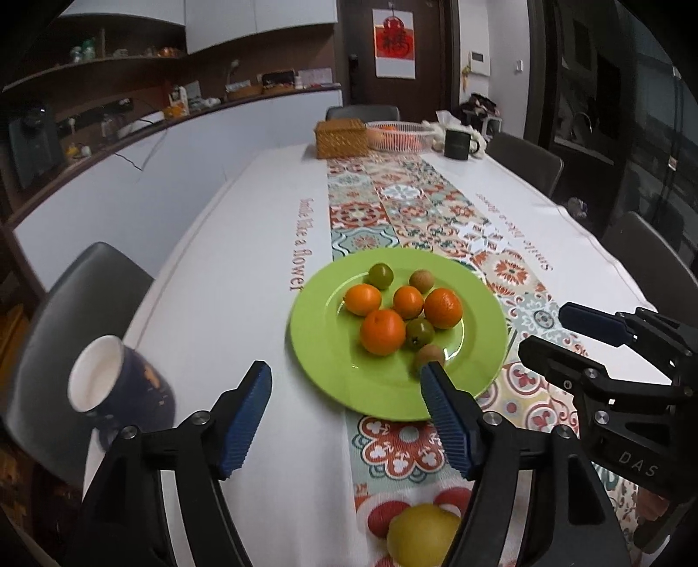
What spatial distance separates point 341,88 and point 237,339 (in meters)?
1.999

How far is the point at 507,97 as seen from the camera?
4.297ft

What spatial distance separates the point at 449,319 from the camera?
0.787ft

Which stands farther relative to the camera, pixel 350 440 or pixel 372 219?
pixel 372 219

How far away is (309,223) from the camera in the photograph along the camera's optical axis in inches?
17.25

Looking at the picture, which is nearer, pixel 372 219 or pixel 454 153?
pixel 372 219

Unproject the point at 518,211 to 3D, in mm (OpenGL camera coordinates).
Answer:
(367, 180, -463)

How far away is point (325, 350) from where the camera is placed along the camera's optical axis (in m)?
0.239

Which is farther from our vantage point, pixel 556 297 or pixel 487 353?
pixel 556 297

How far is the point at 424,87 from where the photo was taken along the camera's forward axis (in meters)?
1.663

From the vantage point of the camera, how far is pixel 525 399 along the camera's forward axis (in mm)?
196

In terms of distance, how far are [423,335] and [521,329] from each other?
0.132 meters

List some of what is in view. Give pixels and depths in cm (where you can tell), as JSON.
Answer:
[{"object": "yellow lemon", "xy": [423, 534]}, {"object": "black mug", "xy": [457, 144], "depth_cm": 68.4}, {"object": "big orange", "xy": [383, 332], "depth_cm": 22.5}, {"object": "dark blue mug", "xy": [118, 393]}, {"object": "white basket", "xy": [399, 135], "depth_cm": 70.6}, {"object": "green plate", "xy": [349, 384], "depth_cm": 21.1}]

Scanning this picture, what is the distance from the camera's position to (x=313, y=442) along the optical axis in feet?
0.626

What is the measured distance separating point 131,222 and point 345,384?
104.1 cm

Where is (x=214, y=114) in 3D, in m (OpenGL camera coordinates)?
(-0.876, 1.223, -1.330)

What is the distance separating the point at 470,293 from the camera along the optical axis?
27.8 centimetres

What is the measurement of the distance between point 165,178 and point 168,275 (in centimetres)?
94.6
